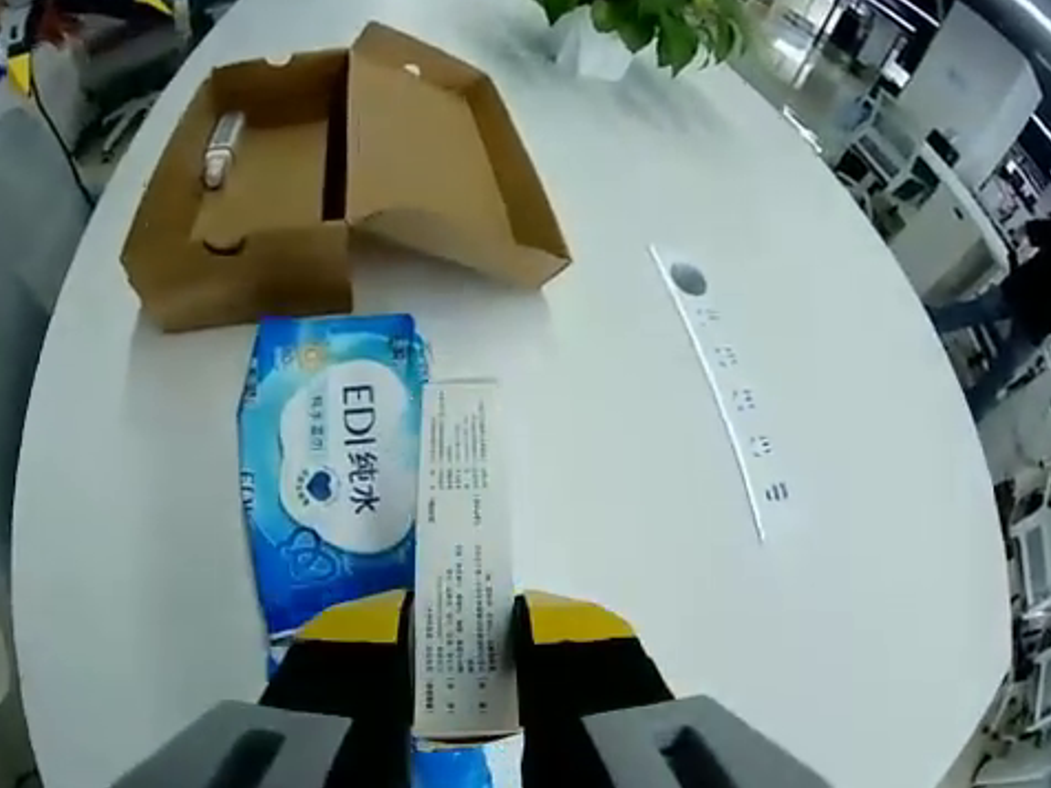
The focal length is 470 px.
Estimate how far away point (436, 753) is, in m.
0.16
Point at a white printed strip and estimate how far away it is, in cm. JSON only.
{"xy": [466, 685], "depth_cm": 9.8}
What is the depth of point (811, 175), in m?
0.60
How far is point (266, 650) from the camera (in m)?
0.22
